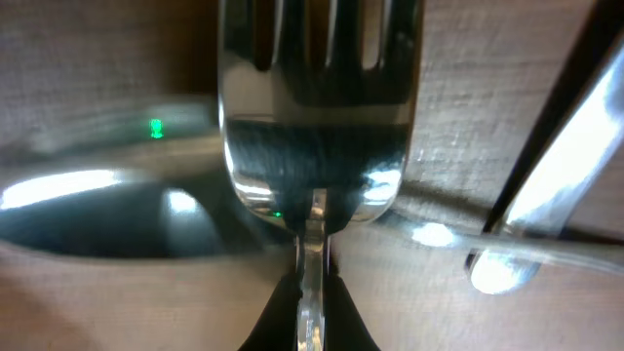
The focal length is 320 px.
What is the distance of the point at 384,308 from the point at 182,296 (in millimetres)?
69

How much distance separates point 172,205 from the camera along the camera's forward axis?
79mm

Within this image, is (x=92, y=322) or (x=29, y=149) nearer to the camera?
(x=29, y=149)

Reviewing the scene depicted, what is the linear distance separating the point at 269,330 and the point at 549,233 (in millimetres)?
75

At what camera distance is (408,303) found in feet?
0.347

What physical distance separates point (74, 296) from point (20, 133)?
6.8cm

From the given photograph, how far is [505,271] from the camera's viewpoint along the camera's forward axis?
0.092 meters

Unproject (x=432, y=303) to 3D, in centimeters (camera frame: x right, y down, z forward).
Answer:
(4.1, 4.4, 10.6)

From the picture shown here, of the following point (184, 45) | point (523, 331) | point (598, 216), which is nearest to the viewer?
point (184, 45)

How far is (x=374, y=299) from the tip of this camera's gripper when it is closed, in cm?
2.5

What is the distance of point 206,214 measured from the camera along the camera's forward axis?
8.1cm

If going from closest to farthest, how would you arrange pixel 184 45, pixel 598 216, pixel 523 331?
pixel 184 45 → pixel 598 216 → pixel 523 331

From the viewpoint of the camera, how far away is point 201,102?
2.41 inches

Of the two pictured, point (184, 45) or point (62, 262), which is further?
point (62, 262)

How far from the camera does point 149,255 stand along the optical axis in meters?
0.092

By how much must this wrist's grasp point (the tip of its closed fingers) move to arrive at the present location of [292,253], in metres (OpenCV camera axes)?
(-0.005, -0.012, -0.005)

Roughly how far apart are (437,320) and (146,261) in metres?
0.099

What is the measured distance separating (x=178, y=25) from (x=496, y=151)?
0.218 ft

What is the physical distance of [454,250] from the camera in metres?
0.088

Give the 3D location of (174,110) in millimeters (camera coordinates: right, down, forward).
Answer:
(-27, -13, 62)

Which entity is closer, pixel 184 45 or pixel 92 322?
pixel 184 45

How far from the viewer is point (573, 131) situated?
6.3 centimetres

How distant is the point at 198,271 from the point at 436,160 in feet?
0.246

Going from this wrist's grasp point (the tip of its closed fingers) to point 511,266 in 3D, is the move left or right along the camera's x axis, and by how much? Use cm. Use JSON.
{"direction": "right", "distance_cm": 5.9}

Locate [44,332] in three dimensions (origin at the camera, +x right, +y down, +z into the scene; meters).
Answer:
(-0.105, 0.063, 0.125)

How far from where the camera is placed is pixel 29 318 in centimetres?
11.7

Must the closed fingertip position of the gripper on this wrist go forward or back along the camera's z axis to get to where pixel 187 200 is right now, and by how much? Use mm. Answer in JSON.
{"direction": "back", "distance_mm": 17}
